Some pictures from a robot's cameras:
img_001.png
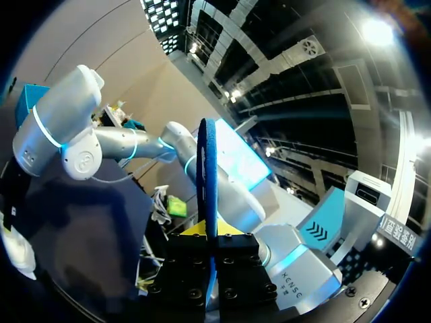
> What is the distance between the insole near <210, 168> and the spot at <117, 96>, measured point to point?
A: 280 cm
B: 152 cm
A
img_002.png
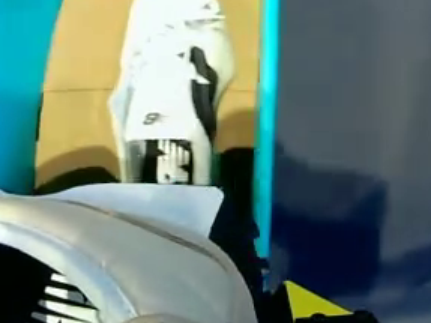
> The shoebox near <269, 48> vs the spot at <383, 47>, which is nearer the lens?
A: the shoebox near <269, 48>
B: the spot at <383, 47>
A
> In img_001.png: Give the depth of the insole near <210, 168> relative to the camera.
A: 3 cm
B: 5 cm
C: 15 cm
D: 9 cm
D
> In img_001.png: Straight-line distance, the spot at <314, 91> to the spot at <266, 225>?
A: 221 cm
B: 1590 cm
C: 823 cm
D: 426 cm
D
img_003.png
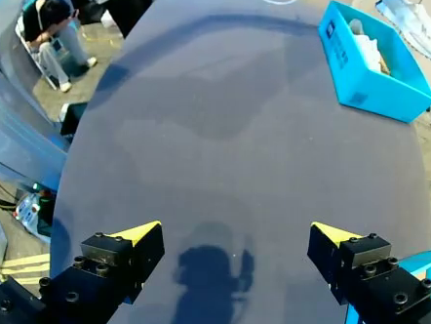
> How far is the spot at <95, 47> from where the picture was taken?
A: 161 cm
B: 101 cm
A
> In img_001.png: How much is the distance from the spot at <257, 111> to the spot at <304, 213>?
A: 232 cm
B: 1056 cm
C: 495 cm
C
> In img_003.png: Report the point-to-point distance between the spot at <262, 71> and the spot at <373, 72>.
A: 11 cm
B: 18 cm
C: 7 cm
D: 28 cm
D
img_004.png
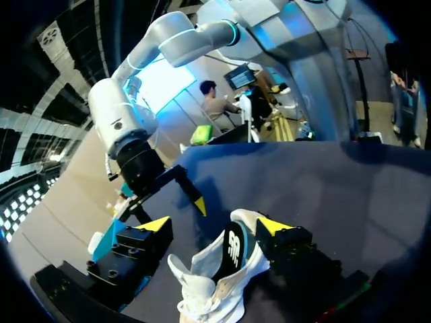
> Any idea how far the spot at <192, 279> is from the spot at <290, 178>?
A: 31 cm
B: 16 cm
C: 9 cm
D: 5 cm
A
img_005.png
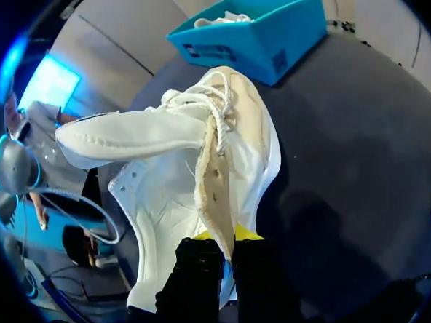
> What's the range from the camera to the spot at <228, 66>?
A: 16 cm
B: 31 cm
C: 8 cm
B
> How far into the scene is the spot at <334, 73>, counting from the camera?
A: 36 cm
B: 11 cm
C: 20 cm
C
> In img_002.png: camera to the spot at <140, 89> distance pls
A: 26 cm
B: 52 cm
A
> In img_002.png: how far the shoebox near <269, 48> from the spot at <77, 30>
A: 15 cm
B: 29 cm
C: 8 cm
B
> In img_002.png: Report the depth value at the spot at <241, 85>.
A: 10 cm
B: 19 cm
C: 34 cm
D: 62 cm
C
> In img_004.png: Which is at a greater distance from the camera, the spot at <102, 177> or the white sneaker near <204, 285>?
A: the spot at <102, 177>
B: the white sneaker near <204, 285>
A
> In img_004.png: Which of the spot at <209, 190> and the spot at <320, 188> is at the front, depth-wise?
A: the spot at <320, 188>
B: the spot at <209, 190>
A
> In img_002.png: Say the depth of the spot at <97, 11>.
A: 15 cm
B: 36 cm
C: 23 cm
B
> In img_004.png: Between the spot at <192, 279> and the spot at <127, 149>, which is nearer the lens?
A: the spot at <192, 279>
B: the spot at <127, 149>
A
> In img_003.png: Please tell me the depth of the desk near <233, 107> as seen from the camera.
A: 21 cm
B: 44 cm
B
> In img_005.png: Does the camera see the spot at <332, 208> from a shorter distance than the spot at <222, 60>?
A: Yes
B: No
A
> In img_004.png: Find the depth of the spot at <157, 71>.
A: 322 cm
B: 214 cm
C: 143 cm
C
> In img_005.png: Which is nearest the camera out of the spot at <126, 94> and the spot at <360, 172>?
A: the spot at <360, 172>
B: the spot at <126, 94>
A
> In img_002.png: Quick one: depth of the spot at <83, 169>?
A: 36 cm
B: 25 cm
A
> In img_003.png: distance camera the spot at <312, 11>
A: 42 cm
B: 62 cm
B
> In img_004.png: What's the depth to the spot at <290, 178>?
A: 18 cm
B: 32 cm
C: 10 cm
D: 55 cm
B
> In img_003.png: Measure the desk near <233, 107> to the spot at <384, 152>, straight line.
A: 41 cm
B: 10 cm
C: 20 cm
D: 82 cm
A
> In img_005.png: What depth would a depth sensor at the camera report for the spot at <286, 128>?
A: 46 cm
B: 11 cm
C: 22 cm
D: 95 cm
C
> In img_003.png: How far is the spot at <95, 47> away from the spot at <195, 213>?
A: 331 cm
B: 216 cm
B
